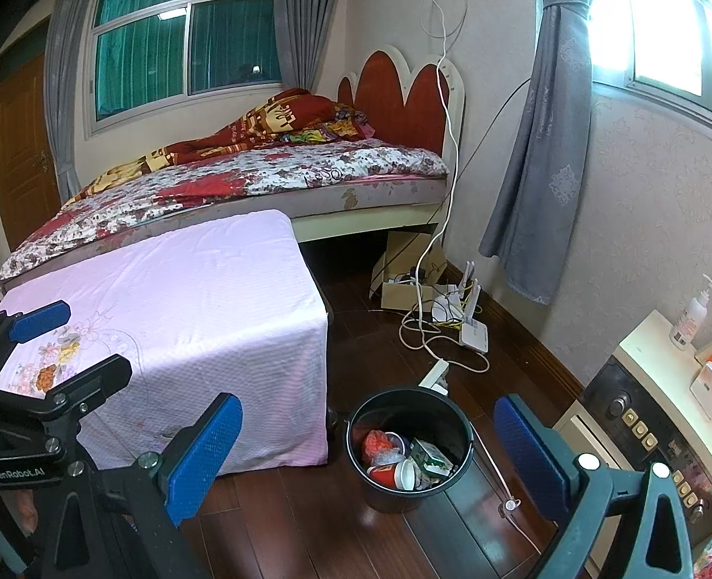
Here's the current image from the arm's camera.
Query: white router visible? Return a boolean.
Result: True
Query: am i right that the pink-covered table seen at 192,303 is further from camera than the surface at 386,204
Return a boolean.
Result: False
Query: 100 cm — is the black trash bin closer than that to the camera? Return a boolean.
Result: True
Query: From the surface at 590,273, how far is the surface at 147,132?
Result: About 268.2 cm.
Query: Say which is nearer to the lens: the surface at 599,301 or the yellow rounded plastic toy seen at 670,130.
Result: I can't tell, because I don't see any yellow rounded plastic toy.
